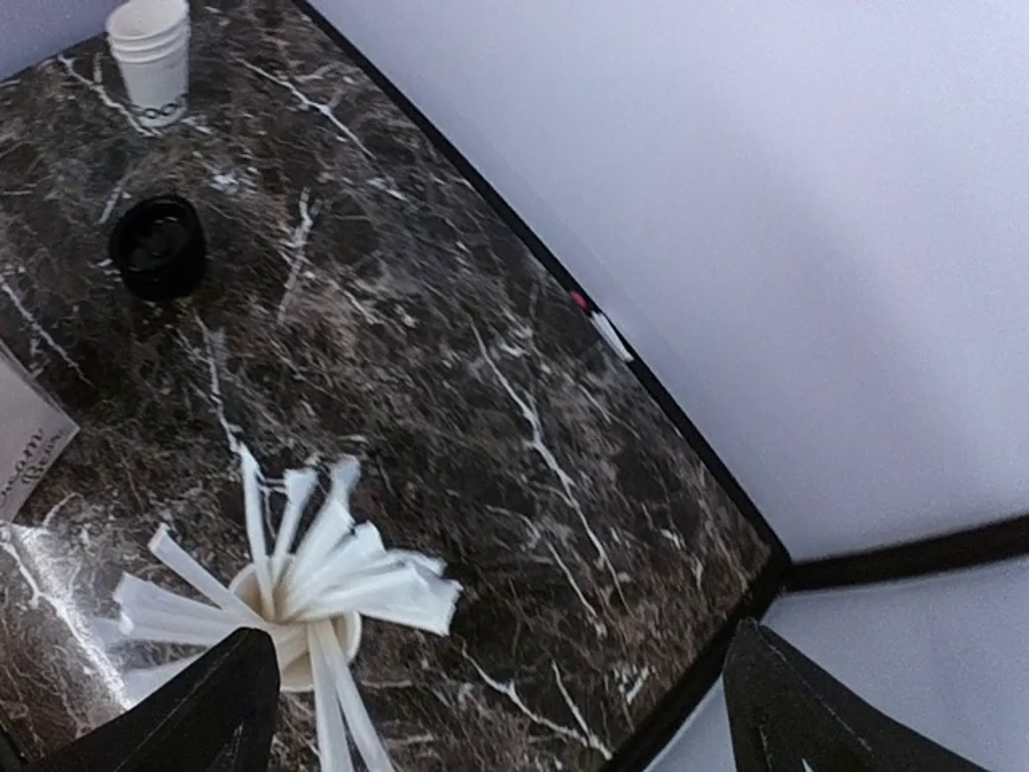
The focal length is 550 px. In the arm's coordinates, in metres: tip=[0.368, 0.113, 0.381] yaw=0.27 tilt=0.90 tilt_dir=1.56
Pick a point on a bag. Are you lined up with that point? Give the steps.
Bag: pixel (37, 430)
Where the gripper would land if lowered straight down: (357, 619)
Offset right in the image ≈ -0.276 m
Offset up in the image ≈ 0.110 m
Image right, in the arm's axes = (cos(yaw), sin(yaw)) = (cos(0.27), sin(0.27)) = (0.964, 0.267)
Image up, in the arm's axes = (-sin(yaw), cos(yaw)) = (-0.267, 0.964)
Move = offset right * image right + offset up * image up = -0.276 * (0.964, 0.267) + 0.110 * (-0.267, 0.964) = (-0.295, 0.032) m
Target = tip + move = (0.368, 0.113) + (-0.295, 0.032) = (0.073, 0.145) m
Distance to move = sqrt((-0.295)^2 + 0.032^2) = 0.297 m
Lined up (within 0.02 m)? 0.297 >= 0.02, so no
